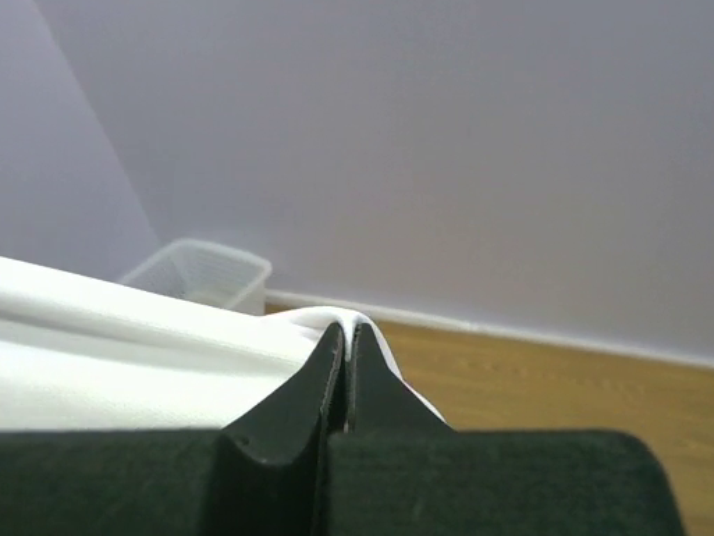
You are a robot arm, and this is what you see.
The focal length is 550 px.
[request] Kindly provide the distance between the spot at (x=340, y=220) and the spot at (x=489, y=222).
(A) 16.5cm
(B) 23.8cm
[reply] (B)
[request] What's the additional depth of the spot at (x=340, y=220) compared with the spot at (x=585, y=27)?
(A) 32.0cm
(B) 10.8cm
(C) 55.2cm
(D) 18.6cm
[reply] (A)
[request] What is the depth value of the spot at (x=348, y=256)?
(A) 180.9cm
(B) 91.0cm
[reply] (B)
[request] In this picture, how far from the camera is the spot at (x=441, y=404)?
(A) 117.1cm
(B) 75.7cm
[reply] (B)
